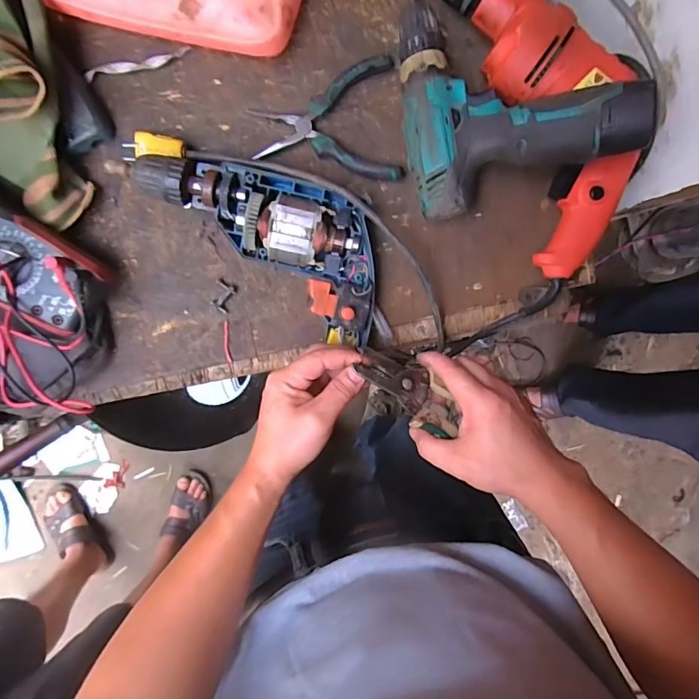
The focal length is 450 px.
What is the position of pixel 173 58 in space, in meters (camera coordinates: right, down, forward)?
(-0.167, -0.276, 0.427)

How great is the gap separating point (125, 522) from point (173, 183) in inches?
47.48

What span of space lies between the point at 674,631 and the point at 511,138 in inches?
15.36

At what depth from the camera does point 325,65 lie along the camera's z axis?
1.448 feet

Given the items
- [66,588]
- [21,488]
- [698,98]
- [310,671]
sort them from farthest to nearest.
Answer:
[21,488], [66,588], [698,98], [310,671]

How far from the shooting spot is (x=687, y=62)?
39.1 cm

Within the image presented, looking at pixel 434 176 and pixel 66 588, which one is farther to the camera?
pixel 66 588

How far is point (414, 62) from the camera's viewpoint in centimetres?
40.3

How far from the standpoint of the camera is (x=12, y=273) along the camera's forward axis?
0.396 metres

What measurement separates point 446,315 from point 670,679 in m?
0.334

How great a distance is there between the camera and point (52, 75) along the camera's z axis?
0.388m

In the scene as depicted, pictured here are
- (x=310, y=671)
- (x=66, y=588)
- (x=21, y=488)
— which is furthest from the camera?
(x=21, y=488)

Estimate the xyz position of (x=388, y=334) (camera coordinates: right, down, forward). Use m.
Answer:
(0.041, -0.015, 0.464)

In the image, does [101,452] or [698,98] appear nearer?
[698,98]

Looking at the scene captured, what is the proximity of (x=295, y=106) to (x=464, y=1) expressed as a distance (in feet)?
0.576

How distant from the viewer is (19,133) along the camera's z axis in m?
0.397

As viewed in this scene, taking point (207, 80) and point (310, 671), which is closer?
point (310, 671)

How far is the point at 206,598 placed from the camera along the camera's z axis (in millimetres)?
325

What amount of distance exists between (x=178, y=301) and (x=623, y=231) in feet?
3.971

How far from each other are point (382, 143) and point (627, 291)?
2.823ft

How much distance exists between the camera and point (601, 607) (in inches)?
13.54

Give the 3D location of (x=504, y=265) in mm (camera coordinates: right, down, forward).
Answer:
(161, -87, 467)

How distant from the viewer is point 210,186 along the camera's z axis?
15.68 inches
